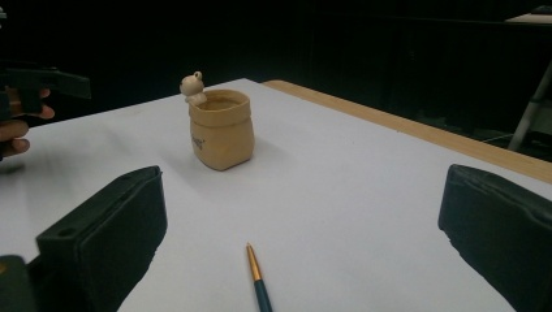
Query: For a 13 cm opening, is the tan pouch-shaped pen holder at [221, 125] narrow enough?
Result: yes
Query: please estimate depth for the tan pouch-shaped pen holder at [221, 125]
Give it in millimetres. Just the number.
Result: 309
